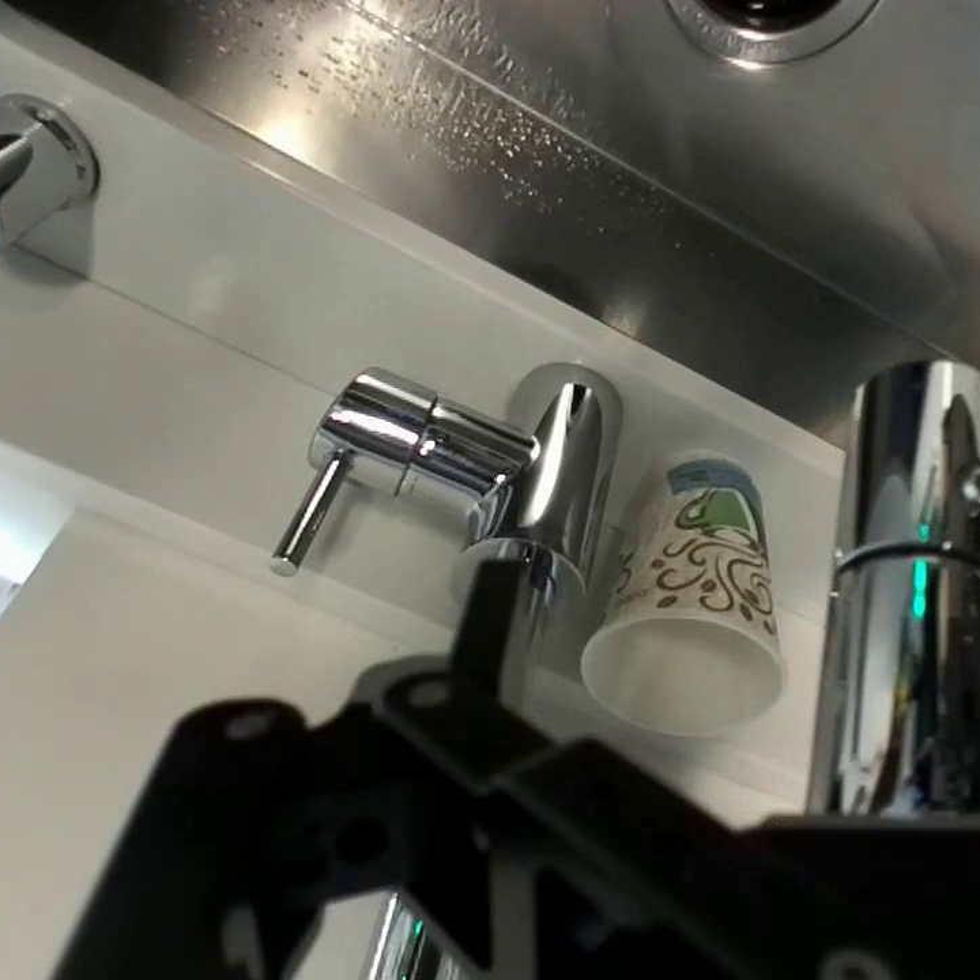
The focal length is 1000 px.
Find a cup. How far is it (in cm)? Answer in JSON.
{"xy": [679, 662], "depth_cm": 43.4}
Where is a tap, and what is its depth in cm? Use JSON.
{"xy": [908, 760], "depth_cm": 13.7}
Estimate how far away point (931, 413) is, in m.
0.172
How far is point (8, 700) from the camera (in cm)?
36.8
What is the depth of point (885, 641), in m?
0.148
